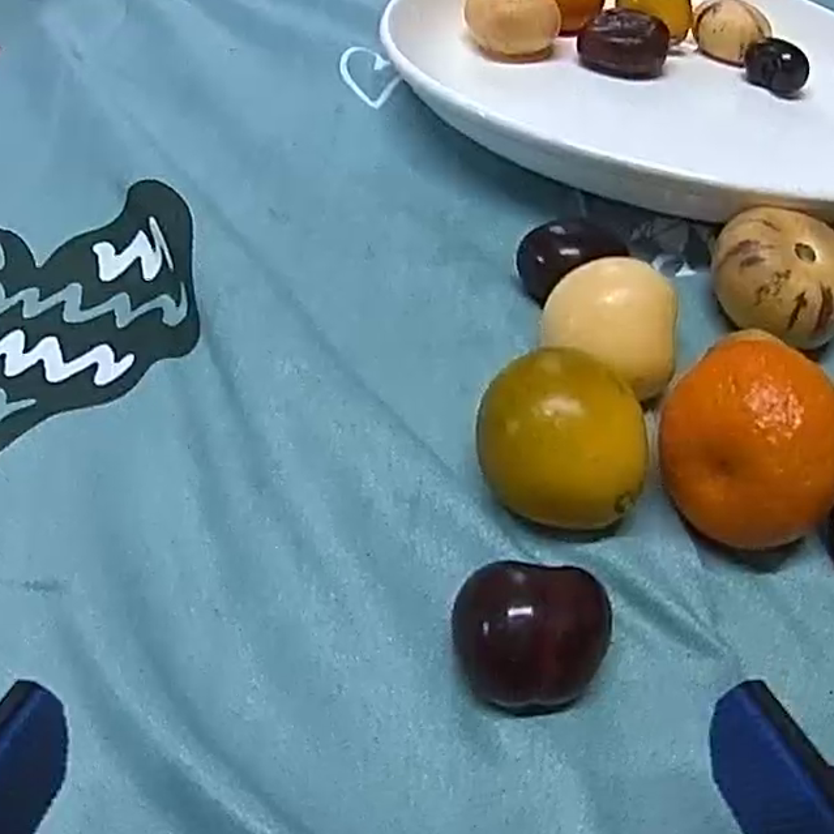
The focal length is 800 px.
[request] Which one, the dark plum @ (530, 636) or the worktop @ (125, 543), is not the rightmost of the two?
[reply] the worktop
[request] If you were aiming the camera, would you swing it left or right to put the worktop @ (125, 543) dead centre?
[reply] left
